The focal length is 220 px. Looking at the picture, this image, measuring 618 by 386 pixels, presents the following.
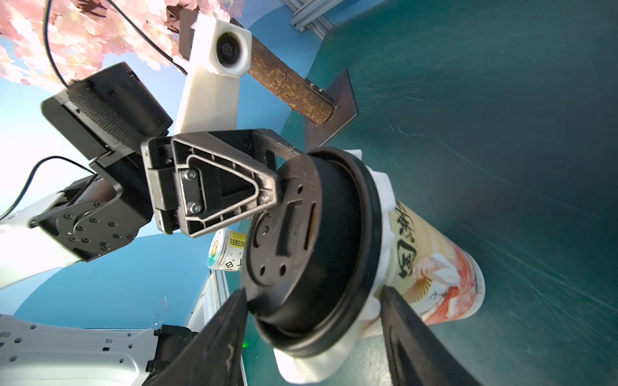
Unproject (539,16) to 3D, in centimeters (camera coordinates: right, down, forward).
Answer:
(23.2, -15.6, 21.7)

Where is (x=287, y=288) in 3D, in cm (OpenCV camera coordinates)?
(-0.8, 3.7, 8.2)

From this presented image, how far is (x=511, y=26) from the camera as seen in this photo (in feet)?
0.770

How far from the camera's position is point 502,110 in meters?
0.214

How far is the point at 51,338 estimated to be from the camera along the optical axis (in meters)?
0.307

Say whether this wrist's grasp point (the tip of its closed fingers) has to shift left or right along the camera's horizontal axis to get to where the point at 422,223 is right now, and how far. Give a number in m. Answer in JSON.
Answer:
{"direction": "right", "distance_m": 0.067}

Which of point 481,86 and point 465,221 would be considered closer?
point 465,221

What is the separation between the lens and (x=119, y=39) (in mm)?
294

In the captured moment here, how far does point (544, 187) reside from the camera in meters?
0.172

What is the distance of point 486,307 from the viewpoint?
17.4 centimetres

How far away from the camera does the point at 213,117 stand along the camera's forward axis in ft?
0.554

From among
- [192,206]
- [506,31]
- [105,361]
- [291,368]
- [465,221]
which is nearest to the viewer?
[291,368]

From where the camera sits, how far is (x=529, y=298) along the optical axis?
0.158 metres

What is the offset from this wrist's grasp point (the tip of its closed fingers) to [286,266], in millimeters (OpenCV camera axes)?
(-10, -19, -6)

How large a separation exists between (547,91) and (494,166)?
0.237 feet

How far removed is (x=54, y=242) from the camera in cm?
20.5

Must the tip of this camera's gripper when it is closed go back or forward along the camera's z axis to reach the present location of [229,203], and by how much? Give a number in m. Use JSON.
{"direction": "forward", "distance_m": 0.056}

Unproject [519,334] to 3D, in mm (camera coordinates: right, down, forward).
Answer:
(151, 102, 156)

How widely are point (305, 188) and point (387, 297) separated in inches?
2.13

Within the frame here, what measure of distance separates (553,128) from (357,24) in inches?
17.70

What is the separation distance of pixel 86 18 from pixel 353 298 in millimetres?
404

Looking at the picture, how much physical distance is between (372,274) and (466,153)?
21.1 cm

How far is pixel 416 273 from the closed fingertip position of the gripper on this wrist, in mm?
56

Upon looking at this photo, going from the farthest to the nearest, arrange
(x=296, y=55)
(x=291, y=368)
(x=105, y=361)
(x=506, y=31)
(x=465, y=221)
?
(x=296, y=55), (x=105, y=361), (x=506, y=31), (x=465, y=221), (x=291, y=368)

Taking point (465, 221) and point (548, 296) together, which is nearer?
point (548, 296)

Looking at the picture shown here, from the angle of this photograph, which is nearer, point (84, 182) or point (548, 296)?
point (548, 296)

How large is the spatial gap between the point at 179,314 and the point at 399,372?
0.893 metres
